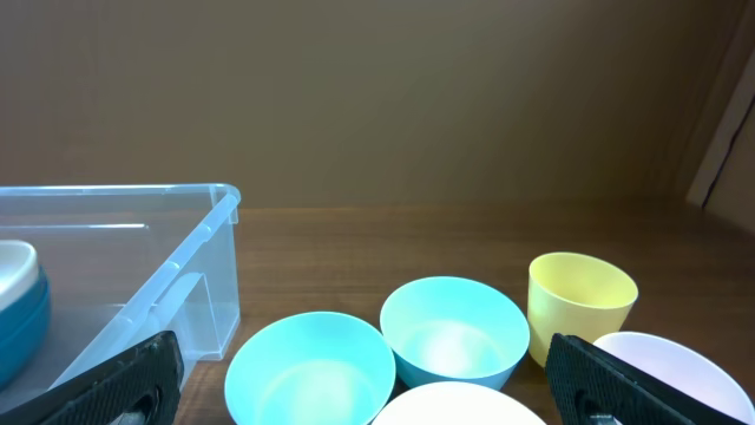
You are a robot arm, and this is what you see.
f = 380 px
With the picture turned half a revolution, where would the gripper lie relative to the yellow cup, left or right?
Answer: right
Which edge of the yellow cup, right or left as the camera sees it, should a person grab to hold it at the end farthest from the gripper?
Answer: right
